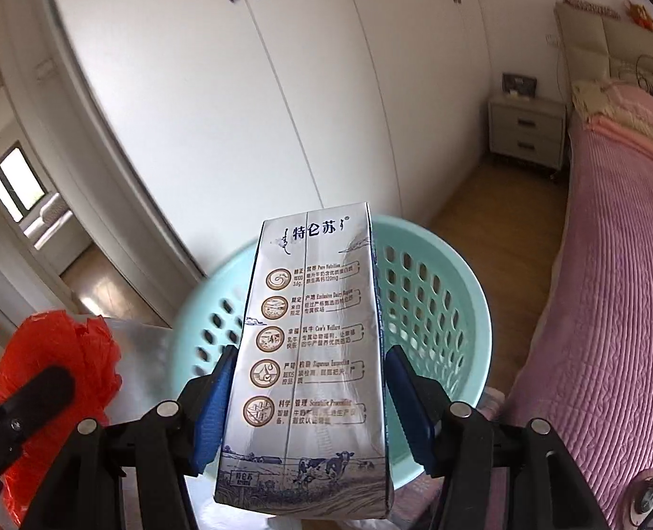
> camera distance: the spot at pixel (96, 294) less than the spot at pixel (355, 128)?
no
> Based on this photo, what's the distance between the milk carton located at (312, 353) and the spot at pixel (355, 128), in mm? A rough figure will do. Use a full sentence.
As the crow flies, the milk carton located at (312, 353) to the spot at pixel (355, 128) is 793 mm.
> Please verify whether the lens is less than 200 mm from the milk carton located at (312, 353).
yes
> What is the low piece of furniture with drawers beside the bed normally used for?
Keeping small items near the bed
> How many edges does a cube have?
Twelve
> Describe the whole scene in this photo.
A black gripper with blue pads holds a printed carton in front of a pale turquoise plastic basket with holes in its sides. Behind it is a bedroom with white cabinet doors, a wooden floor, a nightstand and a bed with a pinkish-purple quilted cover. A crumpled red plastic bag is on the left, near a doorway.
